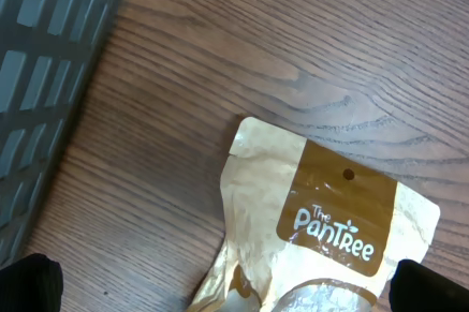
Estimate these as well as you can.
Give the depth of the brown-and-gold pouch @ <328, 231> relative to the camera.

About 0.21 metres from the camera.

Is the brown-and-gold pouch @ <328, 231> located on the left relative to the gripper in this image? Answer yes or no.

No

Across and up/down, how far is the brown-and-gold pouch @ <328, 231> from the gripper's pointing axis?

You'd move 0.06 metres right and 0.06 metres down.

